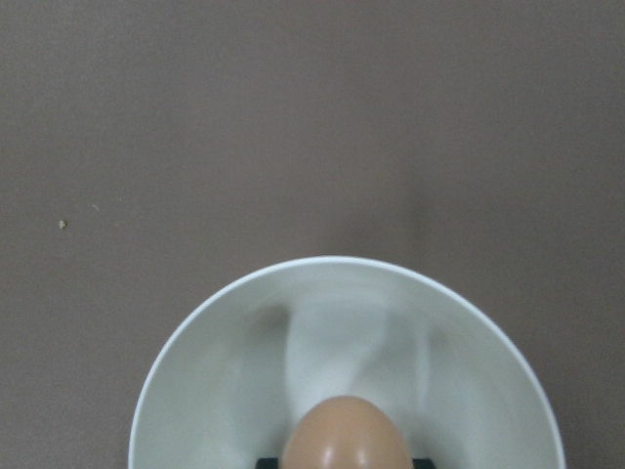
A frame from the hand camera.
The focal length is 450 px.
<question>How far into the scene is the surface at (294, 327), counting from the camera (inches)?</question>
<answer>Looks like 6.7 in.</answer>
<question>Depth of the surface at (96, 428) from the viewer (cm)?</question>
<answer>About 18.6 cm.</answer>
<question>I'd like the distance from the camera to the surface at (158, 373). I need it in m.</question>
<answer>Approximately 0.148 m.</answer>
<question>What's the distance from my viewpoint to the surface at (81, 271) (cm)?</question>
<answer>18.8 cm, roughly.</answer>
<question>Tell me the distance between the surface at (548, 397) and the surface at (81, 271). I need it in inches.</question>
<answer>About 7.4 in, straight-line.</answer>
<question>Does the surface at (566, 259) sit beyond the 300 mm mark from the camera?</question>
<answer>no</answer>
